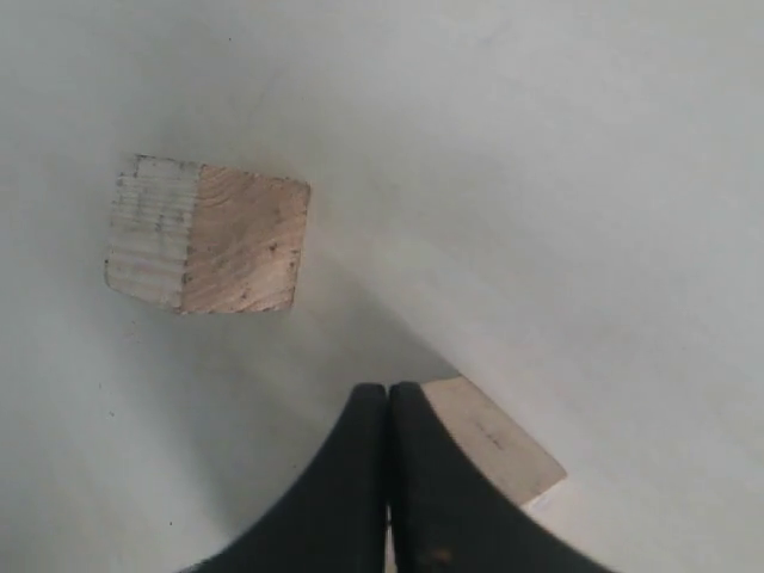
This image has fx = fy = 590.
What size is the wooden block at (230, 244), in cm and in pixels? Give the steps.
Real size ~ 7.0 cm
Opposite edges: (111, 226), (300, 255)
Size in the image = sqrt((300 - 111)**2 + (255 - 226)**2) = 191 px
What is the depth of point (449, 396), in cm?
16.6
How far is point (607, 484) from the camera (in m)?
0.153
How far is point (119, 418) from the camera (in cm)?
31.0
